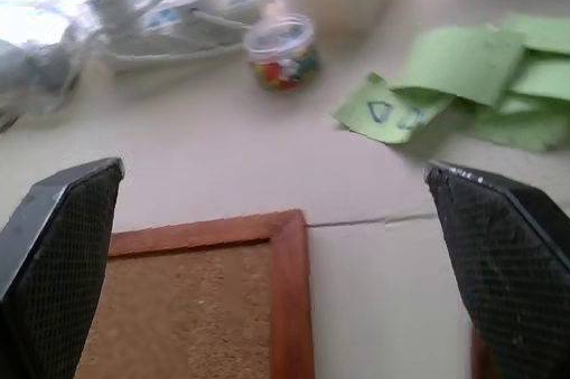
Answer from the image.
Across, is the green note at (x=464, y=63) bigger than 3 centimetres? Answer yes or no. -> Yes
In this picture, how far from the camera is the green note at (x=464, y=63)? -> 26.7 centimetres.
